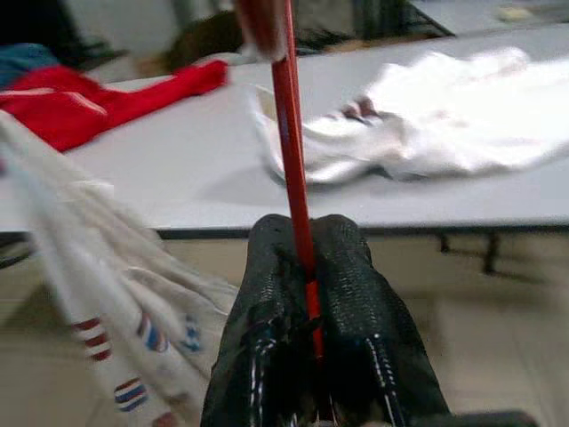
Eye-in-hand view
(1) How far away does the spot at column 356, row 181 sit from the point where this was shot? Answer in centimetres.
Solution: about 37.7cm
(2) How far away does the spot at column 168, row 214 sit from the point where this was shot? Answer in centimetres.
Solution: about 34.9cm
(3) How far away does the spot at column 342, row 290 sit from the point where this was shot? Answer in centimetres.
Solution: about 6.4cm
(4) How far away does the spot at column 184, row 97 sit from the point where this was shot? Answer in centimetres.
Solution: about 70.3cm
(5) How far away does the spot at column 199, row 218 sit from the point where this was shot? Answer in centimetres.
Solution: about 34.3cm
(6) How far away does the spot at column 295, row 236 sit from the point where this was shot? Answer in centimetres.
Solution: about 7.6cm
